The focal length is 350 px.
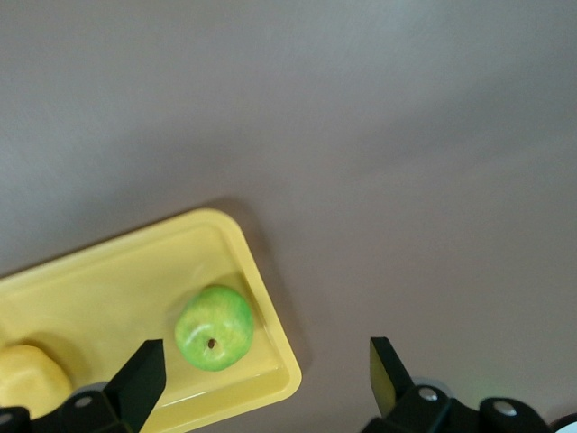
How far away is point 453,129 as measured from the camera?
360 millimetres

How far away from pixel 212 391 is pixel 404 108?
40.6 cm

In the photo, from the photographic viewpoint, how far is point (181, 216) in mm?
337

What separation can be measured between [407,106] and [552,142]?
0.172 meters

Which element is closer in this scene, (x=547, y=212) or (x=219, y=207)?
(x=219, y=207)

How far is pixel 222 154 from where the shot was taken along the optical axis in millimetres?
347

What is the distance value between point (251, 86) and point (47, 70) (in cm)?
18.1

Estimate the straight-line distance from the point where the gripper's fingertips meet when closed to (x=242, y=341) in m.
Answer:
0.197

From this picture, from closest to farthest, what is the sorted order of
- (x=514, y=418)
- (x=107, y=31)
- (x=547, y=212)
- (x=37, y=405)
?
(x=514, y=418)
(x=107, y=31)
(x=37, y=405)
(x=547, y=212)

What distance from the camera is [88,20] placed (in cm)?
29.7

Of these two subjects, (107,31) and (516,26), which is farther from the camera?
(516,26)

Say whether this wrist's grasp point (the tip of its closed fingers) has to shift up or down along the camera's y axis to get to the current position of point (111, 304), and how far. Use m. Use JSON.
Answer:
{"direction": "down", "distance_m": 0.037}

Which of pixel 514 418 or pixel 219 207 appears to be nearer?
pixel 514 418

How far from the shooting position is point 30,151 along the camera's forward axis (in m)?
0.329

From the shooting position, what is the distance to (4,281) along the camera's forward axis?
1.125 ft

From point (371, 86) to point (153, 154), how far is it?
0.223m

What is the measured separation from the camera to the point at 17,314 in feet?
1.225

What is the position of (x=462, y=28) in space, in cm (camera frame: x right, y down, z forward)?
(16.3, -17.9, 32.6)

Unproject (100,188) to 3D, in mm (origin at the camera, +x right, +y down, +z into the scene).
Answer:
(-190, -30, 347)

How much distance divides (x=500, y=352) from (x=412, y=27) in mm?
428

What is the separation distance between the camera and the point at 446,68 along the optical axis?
0.338m

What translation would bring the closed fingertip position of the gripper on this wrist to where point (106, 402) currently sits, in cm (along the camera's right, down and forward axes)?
(-4.4, -0.4, -6.0)

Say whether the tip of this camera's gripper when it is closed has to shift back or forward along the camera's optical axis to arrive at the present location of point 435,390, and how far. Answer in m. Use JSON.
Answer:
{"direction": "back", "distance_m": 0.059}

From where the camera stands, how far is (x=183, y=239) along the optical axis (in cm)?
37.0

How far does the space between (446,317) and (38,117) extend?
50.1cm

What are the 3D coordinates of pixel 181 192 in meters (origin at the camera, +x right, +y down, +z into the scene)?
(-0.111, -0.026, 0.356)

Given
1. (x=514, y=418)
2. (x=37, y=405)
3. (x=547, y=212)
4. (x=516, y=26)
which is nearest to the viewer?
(x=514, y=418)
